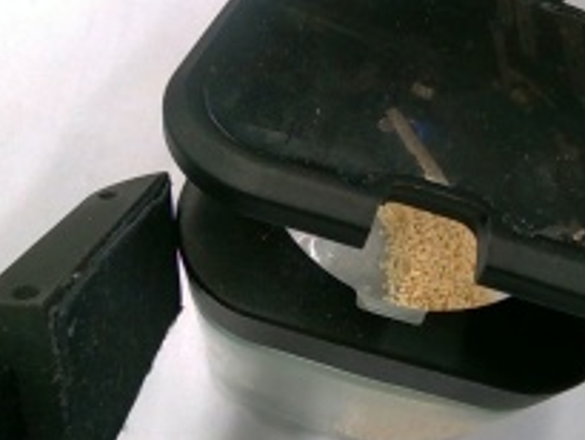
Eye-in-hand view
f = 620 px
the tilted black lid near (423, 127) distance from lens: 79 mm
the spot at (500, 347) vs the spot at (161, 81) farther: the spot at (161, 81)
the spot at (329, 201) z distance from camera: 74 mm
the spot at (318, 107) camera range: 80 mm
the spot at (341, 161) depth value: 76 mm
